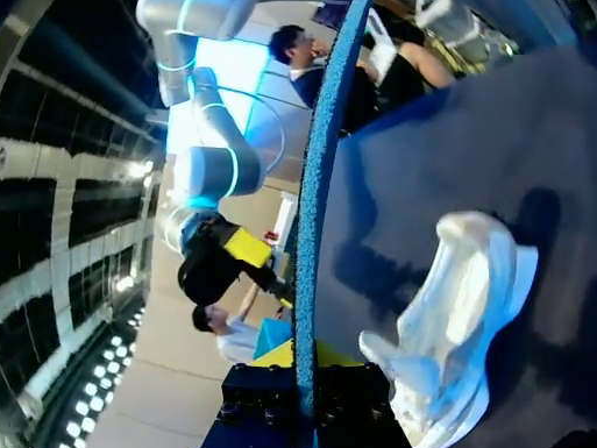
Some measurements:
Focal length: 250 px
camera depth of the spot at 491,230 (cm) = 16.4
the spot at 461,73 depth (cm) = 116.8
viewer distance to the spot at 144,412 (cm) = 126.3
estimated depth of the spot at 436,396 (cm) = 14.7
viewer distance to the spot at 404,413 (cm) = 17.8
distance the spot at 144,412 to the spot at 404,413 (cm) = 219.7
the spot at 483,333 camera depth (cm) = 15.0
